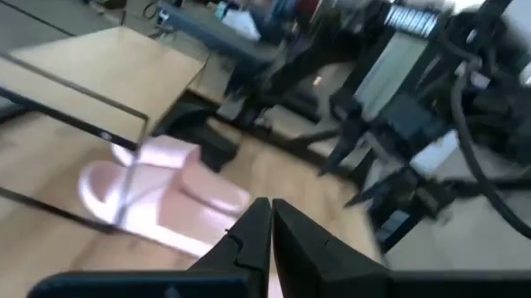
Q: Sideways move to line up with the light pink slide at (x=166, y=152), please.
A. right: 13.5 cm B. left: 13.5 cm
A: B
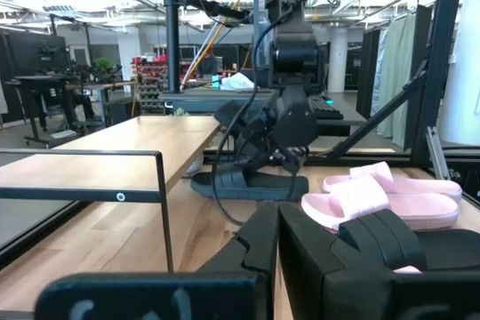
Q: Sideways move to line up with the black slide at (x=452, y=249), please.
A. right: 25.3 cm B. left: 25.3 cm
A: A
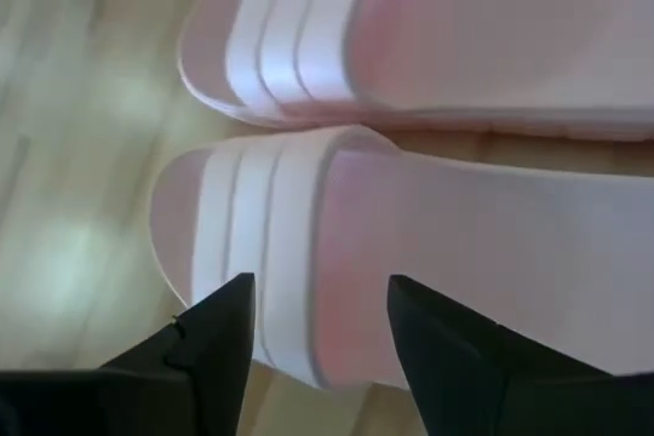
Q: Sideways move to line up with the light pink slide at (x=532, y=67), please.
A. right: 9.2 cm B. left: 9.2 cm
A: A
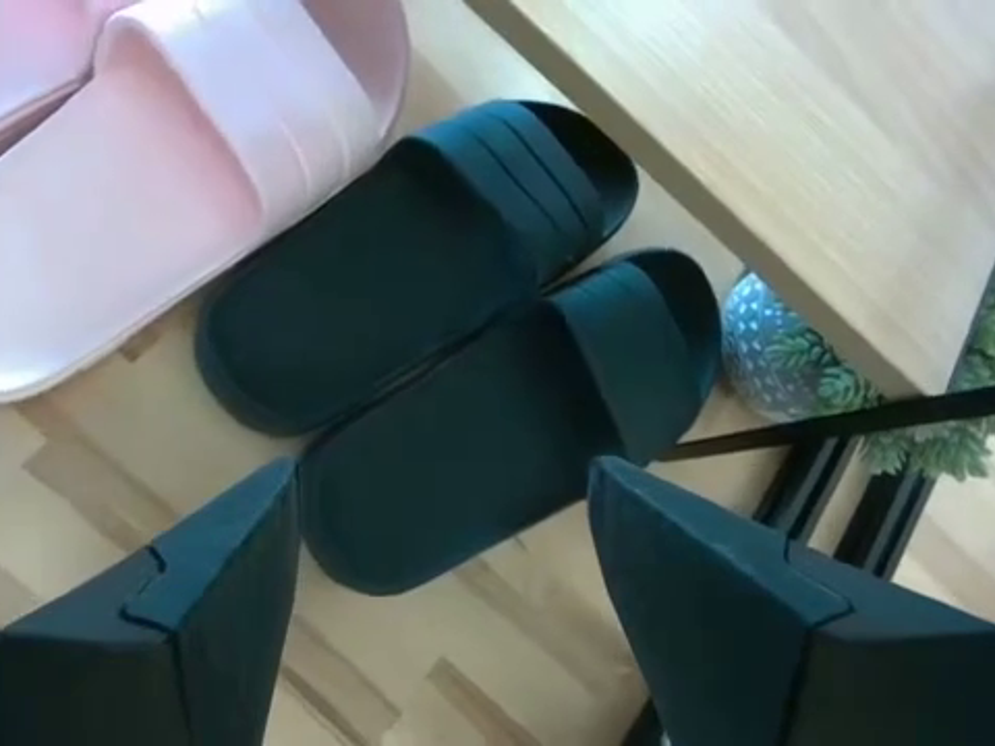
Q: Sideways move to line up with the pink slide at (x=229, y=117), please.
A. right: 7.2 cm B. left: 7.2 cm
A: B
